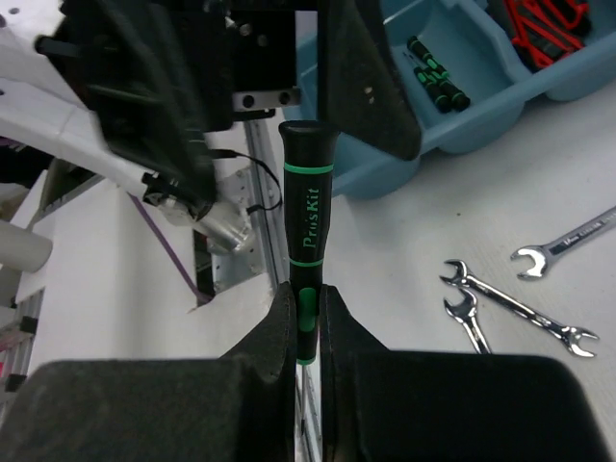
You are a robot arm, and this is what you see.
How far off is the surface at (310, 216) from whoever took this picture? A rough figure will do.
12 centimetres
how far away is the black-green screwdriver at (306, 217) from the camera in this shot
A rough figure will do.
12 centimetres
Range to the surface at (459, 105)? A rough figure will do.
46 centimetres
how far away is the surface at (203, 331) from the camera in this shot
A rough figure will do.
51 centimetres
